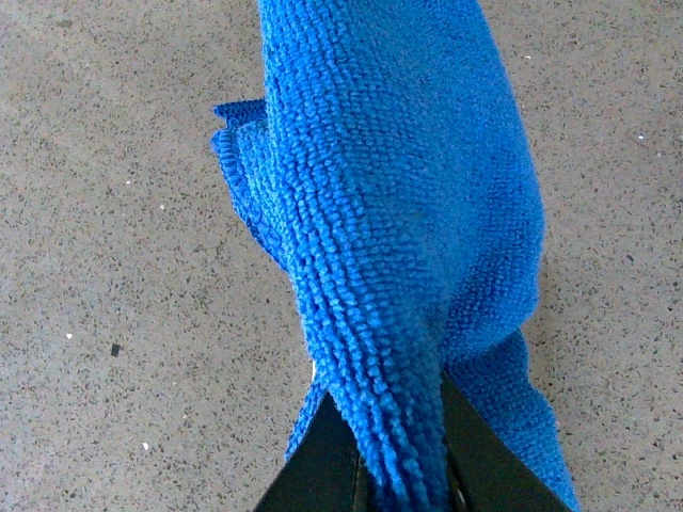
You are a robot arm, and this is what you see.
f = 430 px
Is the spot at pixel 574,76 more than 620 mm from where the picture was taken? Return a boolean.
False
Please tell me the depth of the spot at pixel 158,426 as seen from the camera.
252 mm.
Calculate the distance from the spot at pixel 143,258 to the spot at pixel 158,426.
104 mm.
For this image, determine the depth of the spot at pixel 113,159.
293 mm.
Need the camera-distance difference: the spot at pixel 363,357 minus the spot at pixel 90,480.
-186 mm.
